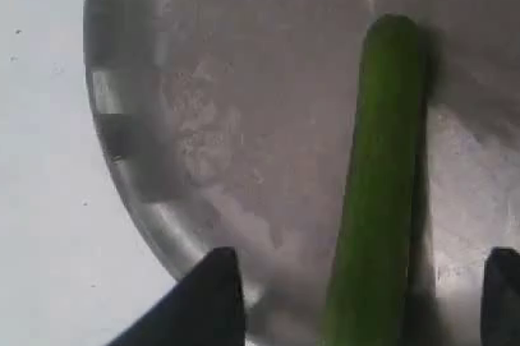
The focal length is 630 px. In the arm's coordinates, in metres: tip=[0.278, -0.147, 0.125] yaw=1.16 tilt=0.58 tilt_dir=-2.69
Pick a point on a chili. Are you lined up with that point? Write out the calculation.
Chili: pixel (374, 217)
Going straight down, the gripper lands at: (495, 221)
Gap right in the picture ≈ -0.034 m
Gap up in the picture ≈ 0.001 m
Picture right, in the arm's axes = (cos(yaw), sin(yaw)) = (cos(1.16), sin(1.16)) = (0.399, 0.917)
Picture up, in the arm's axes = (-sin(yaw), cos(yaw)) = (-0.917, 0.399)
Move = gap right × picture right + gap up × picture up = -0.034 × (0.399, 0.917) + 0.001 × (-0.917, 0.399) = (-0.014, -0.031) m
New position = tip + move = (0.278, -0.147) + (-0.014, -0.031) = (0.264, -0.178) m
Distance to move = √((-0.014)² + (-0.031)²) = 0.034 m
Lined up (within 0.02 m)? 0.034 ≥ 0.02, so no
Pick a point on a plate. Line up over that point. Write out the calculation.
Plate: pixel (203, 104)
Going straight down, the gripper lands at: (495, 221)
Gap right in the picture ≈ -0.122 m
Gap up in the picture ≈ 0.042 m
Picture right, in the arm's axes = (cos(yaw), sin(yaw)) = (cos(1.16), sin(1.16)) = (0.399, 0.917)
Picture up, in the arm's axes = (-sin(yaw), cos(yaw)) = (-0.917, 0.399)
Move = gap right × picture right + gap up × picture up = -0.122 × (0.399, 0.917) + 0.042 × (-0.917, 0.399) = (-0.087, -0.095) m
New position = tip + move = (0.278, -0.147) + (-0.087, -0.095) = (0.191, -0.242) m
Distance to move = √((-0.087)² + (-0.095)²) = 0.129 m
Lined up to begin with (within 0.02 m)? 0.129 ≥ 0.02, so no
